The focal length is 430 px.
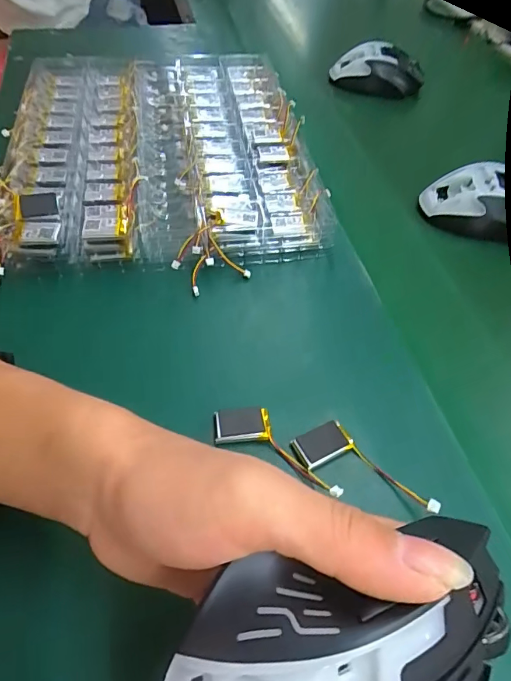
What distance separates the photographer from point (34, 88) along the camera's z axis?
435mm

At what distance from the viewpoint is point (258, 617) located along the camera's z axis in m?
0.119

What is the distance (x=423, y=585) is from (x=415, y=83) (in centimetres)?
61.1

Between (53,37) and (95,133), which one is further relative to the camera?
(53,37)

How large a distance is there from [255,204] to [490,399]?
0.362 m

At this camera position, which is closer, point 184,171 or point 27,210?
point 27,210

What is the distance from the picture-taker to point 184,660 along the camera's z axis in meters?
0.119

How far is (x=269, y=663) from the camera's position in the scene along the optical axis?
0.110 meters

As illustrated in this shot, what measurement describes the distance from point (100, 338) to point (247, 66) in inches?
14.02

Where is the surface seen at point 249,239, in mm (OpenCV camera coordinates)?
(-5, -77, 330)

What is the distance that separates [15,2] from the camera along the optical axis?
0.983 metres

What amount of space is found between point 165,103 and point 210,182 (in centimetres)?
14.5

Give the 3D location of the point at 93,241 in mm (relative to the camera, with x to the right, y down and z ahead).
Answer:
(-119, -73, 317)

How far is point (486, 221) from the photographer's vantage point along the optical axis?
388mm

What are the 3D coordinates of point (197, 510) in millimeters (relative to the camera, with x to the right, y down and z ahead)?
(-16, 47, 119)

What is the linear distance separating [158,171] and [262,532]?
34.9cm

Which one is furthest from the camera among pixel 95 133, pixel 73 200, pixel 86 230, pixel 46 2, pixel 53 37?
pixel 46 2

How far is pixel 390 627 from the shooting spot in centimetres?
11.1

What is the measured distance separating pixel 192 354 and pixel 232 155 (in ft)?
0.608

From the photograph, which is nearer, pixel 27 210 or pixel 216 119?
pixel 27 210

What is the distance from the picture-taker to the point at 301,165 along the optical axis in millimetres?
388

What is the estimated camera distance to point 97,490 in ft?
0.480

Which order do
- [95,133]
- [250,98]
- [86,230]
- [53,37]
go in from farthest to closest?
[53,37], [250,98], [95,133], [86,230]
